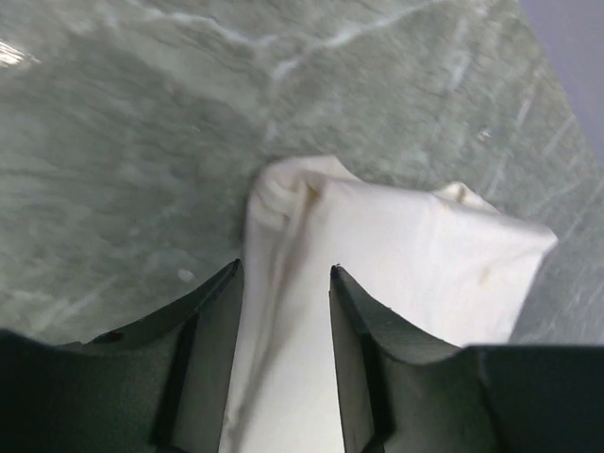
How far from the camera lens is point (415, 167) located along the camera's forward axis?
0.27 metres

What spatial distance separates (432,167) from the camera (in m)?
0.28

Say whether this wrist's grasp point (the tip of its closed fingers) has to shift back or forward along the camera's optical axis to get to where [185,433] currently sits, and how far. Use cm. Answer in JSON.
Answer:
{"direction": "back", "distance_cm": 7.0}

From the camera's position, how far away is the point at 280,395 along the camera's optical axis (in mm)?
218

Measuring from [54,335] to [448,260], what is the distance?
24.8 cm

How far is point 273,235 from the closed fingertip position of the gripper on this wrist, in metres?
0.07

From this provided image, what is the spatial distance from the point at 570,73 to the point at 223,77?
319 mm

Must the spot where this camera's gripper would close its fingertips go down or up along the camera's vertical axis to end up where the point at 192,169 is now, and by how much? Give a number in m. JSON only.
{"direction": "up", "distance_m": 0.047}

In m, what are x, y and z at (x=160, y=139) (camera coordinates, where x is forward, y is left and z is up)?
(0.169, 0.064, 0.041)

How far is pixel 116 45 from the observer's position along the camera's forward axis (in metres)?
0.15

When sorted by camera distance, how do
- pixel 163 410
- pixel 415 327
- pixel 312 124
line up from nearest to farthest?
pixel 163 410
pixel 415 327
pixel 312 124

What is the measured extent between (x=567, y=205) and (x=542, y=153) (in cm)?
10.9

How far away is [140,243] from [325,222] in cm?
9.2

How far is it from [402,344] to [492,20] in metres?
0.28

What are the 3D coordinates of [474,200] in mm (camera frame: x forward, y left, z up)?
(308, -146, 24)

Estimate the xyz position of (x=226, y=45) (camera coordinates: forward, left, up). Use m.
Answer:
(0.172, 0.035, 0.086)

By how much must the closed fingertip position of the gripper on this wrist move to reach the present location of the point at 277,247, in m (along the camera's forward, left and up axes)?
(0.067, 0.007, 0.007)

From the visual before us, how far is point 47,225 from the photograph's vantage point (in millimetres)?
155

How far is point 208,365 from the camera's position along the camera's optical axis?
0.10 metres

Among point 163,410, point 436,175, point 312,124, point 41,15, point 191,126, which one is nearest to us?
point 163,410

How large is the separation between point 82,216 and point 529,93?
0.35 m

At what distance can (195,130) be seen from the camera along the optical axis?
0.579ft

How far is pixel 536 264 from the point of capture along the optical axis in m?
0.32

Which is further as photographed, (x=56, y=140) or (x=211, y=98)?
(x=211, y=98)

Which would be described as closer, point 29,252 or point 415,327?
point 415,327

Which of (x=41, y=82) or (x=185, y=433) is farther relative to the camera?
(x=41, y=82)

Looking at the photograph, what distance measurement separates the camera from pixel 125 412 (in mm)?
57
